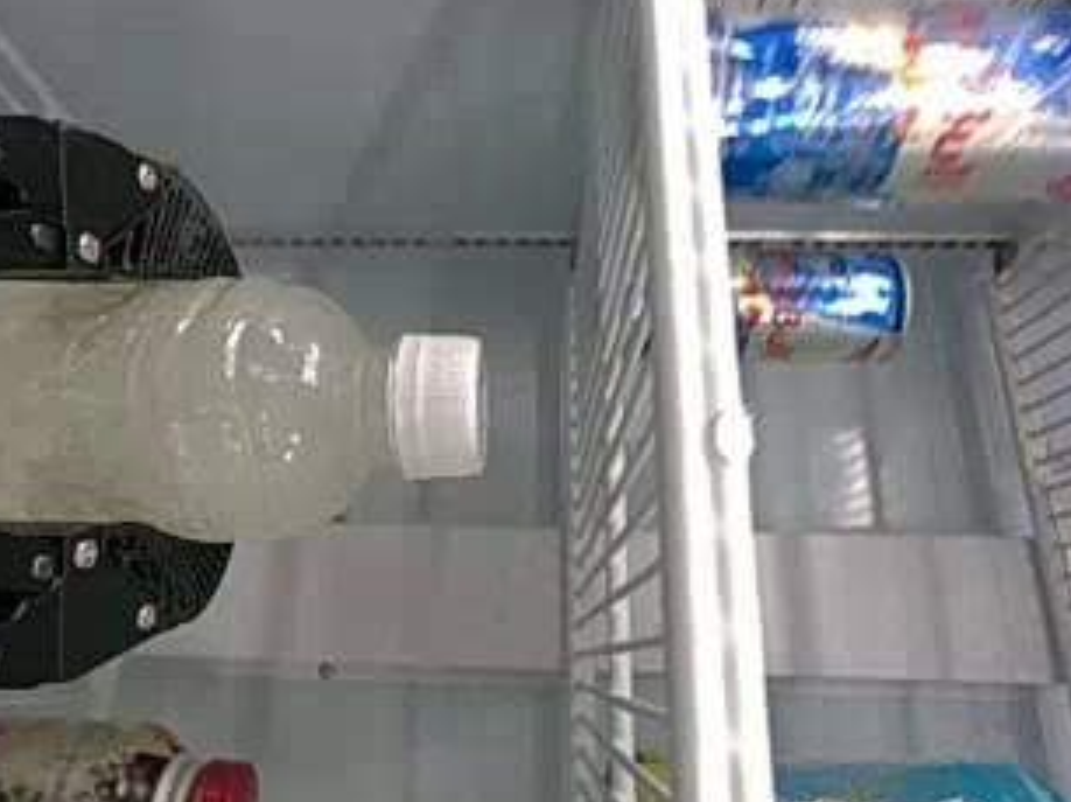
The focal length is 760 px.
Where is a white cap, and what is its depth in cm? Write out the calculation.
Position in the image: (439, 383)
Opposite edges: (437, 337), (437, 474)
Apparent size = 474 − 337 = 137 px
Real size ≈ 2.8 cm
Depth = focal length × real size / apparent size = 760 × 2.8 / 137 = 15.5 cm
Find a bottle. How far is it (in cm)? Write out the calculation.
Position in the image: (197, 408)
Opposite edges: (168, 285), (168, 530)
Apparent size = 530 − 285 = 245 px
Real size ≈ 4.8 cm
Depth = focal length × real size / apparent size = 760 × 4.8 / 245 = 14.9 cm
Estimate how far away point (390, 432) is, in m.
0.160
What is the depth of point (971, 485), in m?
0.489
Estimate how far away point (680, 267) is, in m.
0.150
